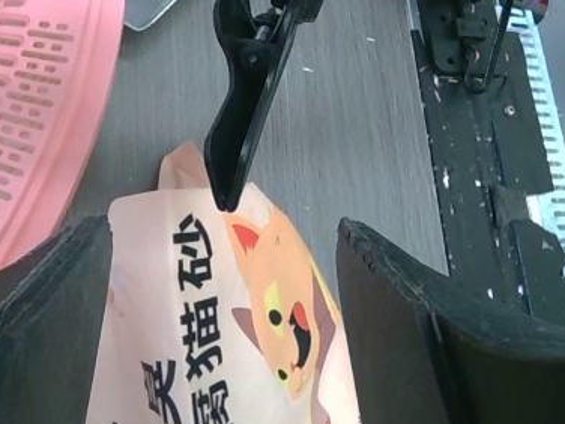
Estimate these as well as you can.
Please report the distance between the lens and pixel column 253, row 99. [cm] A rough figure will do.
16 centimeters
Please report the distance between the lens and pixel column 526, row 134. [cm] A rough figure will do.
50 centimeters
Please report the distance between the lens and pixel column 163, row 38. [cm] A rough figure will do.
43 centimeters
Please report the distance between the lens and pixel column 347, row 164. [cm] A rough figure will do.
45 centimeters
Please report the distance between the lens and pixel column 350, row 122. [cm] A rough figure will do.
46 centimeters
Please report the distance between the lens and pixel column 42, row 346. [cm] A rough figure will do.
10 centimeters
